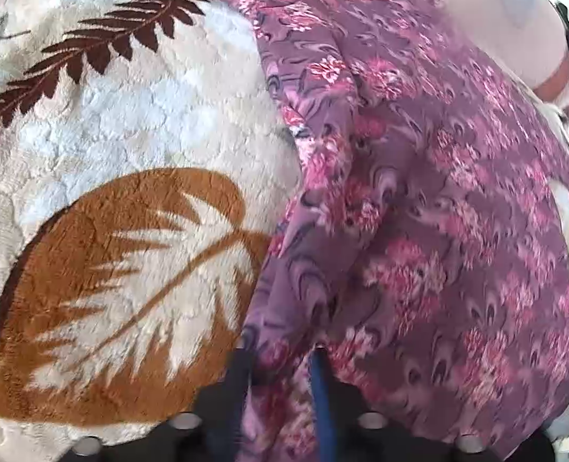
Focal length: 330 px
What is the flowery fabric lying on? A soft, cream patterned blanket.
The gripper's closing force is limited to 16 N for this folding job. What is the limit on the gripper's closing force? The closing force is limited to 16 N.
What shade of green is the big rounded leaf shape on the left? The big rounded leaf shape is brown, not green.
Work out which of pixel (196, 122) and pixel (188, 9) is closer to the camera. pixel (196, 122)
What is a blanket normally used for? A blanket is normally used to keep someone warm, such as on a bed.
